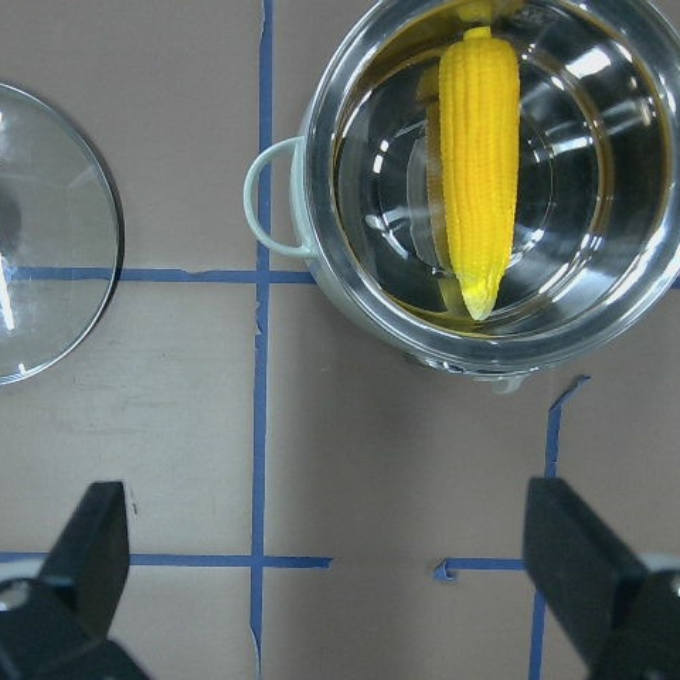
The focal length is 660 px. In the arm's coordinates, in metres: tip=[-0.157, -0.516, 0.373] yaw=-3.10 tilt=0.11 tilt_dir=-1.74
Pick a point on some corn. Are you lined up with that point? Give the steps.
Corn: pixel (478, 70)
Spot straight below the gripper: (291, 341)
Offset right in the picture ≈ 0.114 m
Offset up in the picture ≈ 0.177 m
Picture right, in the arm's axes = (cos(yaw), sin(yaw)) = (cos(-3.10), sin(-3.10)) = (-0.999, -0.042)
Picture up, in the arm's axes = (-sin(yaw), cos(yaw)) = (0.042, -0.999)
Move = offset right × picture right + offset up × picture up = 0.114 × (-0.999, -0.042) + 0.177 × (0.042, -0.999) = (-0.106, -0.182) m
Target = tip + move = (-0.157, -0.516) + (-0.106, -0.182) = (-0.263, -0.698) m
Length of the move = √((-0.106)² + (-0.182)²) = 0.211 m
Lined up (within 0.02 m)? 0.211 ≥ 0.02, so no
